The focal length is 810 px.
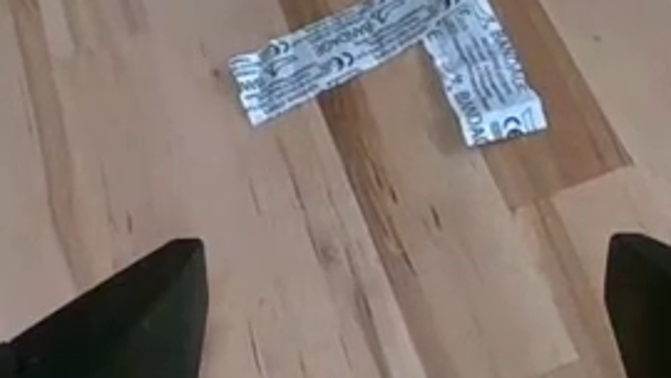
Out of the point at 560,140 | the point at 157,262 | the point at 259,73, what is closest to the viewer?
the point at 157,262

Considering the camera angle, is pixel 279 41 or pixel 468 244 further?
pixel 279 41

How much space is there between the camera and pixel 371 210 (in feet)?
0.869

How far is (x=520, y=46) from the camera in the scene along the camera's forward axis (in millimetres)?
281

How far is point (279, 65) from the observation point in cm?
28.8

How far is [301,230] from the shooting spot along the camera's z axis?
0.265 meters

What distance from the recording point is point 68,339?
0.248ft

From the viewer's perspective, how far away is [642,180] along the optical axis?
10.15 inches

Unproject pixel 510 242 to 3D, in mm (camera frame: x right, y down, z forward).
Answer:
(55, 16, 256)

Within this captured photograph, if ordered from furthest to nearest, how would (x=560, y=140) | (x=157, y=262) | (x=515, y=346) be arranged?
(x=560, y=140)
(x=515, y=346)
(x=157, y=262)

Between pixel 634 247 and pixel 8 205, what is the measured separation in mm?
234

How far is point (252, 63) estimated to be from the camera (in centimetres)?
29.0

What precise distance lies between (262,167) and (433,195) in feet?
0.193

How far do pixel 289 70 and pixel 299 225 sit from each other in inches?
2.28

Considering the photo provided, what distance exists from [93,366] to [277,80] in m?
0.223

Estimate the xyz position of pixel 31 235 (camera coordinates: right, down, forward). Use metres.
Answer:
(-0.103, 0.015, 0.275)

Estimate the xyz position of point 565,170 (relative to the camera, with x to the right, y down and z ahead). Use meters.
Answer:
(0.075, -0.006, 0.262)

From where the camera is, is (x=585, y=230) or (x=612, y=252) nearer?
(x=612, y=252)

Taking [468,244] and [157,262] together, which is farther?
[468,244]

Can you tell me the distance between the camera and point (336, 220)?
26.5 centimetres

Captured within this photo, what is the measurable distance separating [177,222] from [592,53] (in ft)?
0.504

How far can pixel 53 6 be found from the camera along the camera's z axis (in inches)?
12.25
